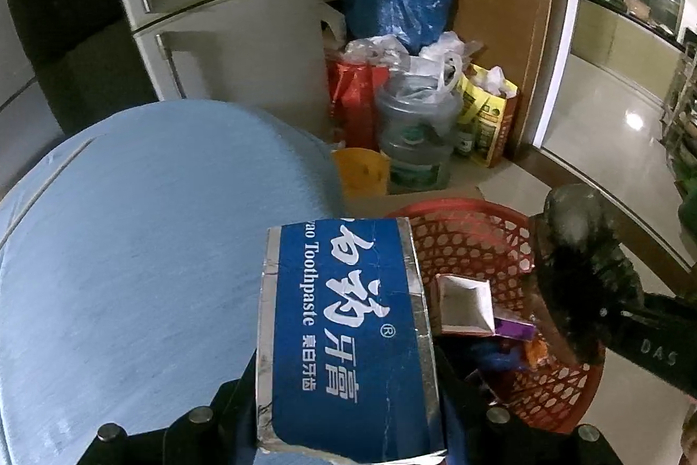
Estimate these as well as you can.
* **the fridge camera depth:** 555 mm
* **the blue toothpaste box camera depth:** 99 mm
* **the yellow bucket camera depth:** 915 mm
* **the blue table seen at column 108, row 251 camera depth:** 237 mm
* **true distance the yellow bucket seen at column 360, row 169 to the fridge seen at column 219, row 13:** 595 mm
* **breadth of the blue toothpaste box:** 54 mm
